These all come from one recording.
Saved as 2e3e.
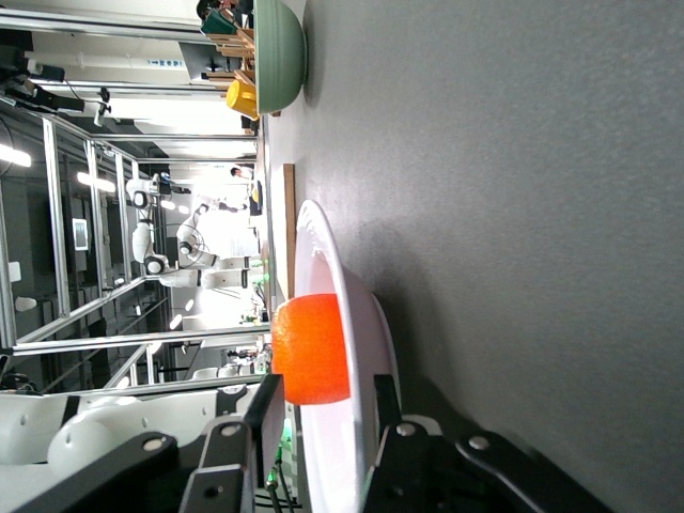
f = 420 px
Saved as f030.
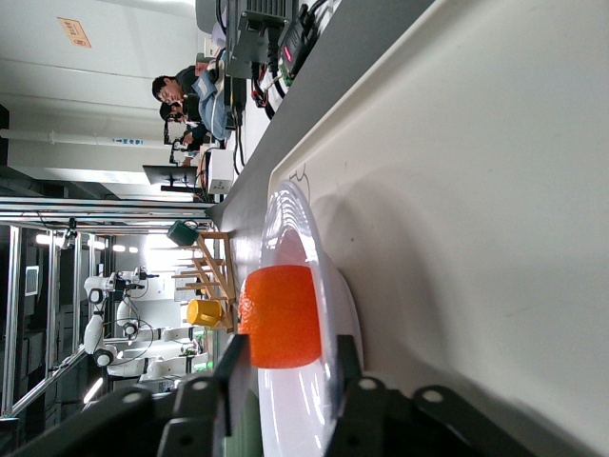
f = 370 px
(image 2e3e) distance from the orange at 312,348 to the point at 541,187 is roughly 5 inches
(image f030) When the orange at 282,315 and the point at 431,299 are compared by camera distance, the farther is the orange at 282,315.
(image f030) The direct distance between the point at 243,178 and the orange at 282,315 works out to 25 inches.
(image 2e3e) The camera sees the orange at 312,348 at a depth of 8 inches.
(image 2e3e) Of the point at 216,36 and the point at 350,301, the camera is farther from the point at 216,36.
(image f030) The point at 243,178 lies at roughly 32 inches from the camera.
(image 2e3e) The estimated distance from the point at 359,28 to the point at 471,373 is 8 inches.
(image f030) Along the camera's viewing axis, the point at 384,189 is 7 inches out.
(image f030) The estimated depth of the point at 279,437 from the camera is 10 inches.
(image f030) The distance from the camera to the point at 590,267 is 3 inches.
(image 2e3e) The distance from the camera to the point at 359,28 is 10 inches.
